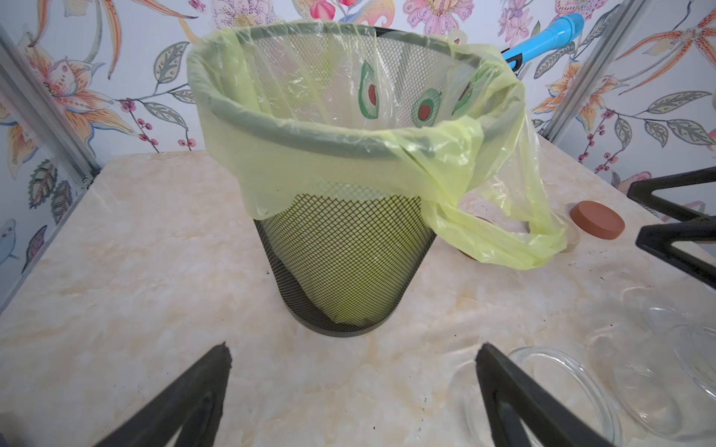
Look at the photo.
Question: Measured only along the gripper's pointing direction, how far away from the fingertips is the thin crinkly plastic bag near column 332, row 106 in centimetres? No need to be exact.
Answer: Still 25 centimetres.

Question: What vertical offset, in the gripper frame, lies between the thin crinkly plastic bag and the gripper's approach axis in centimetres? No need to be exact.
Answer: Looks like 6 centimetres up.

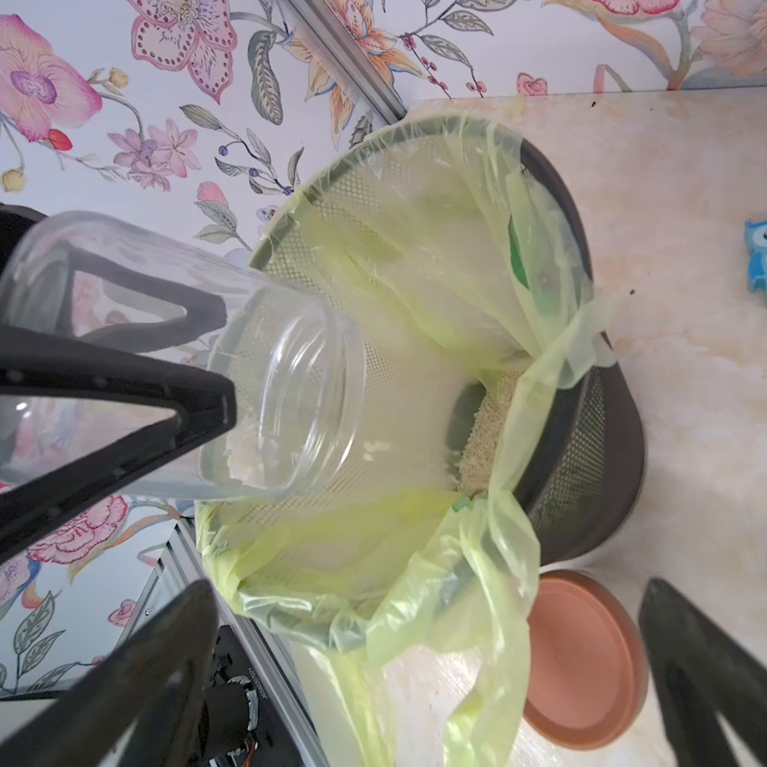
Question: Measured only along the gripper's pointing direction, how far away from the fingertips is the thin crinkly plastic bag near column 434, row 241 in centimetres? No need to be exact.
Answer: Still 21 centimetres.

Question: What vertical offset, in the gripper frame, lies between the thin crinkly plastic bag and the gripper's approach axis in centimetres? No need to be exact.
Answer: Looks like 3 centimetres up.

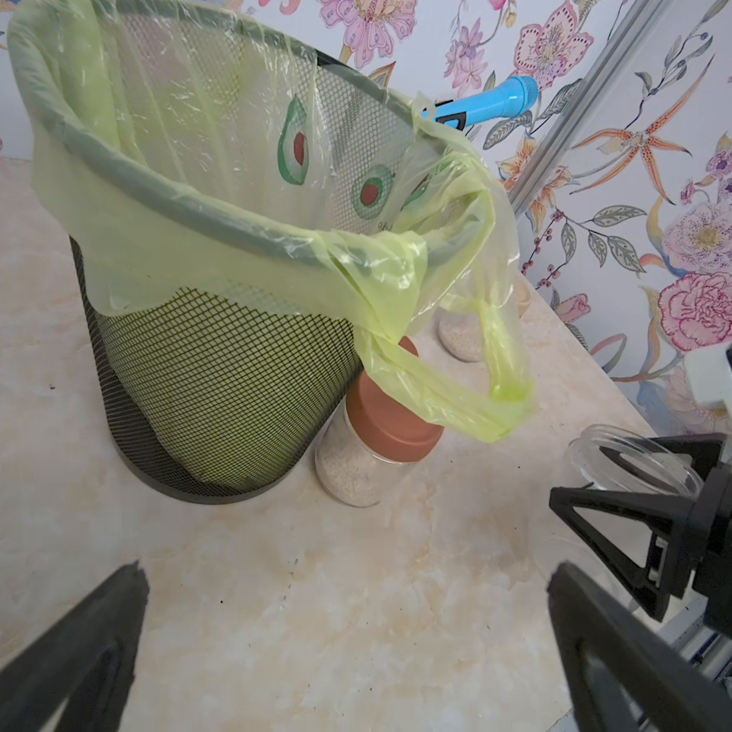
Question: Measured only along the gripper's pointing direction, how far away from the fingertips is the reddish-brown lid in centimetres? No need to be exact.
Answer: Still 20 centimetres.

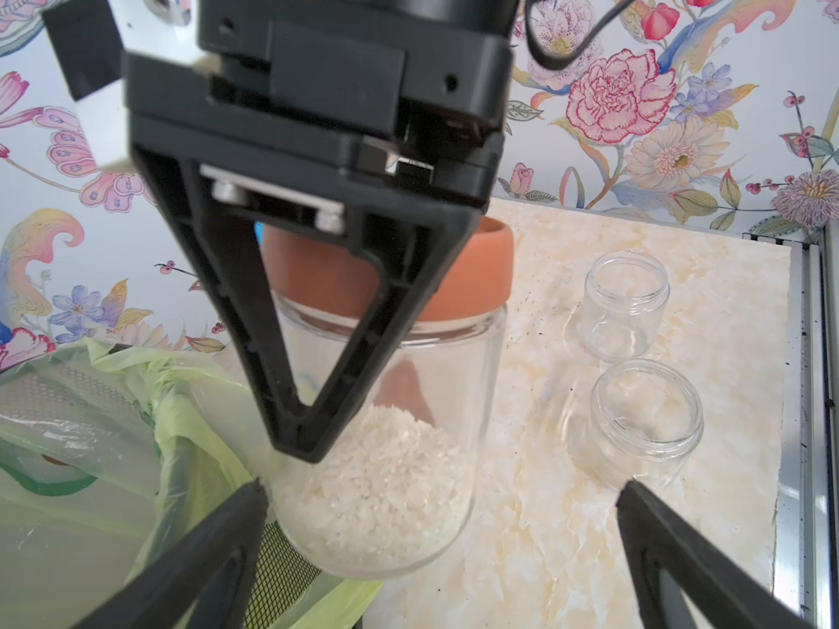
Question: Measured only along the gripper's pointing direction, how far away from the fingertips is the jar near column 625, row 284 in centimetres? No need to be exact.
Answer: Still 30 centimetres.

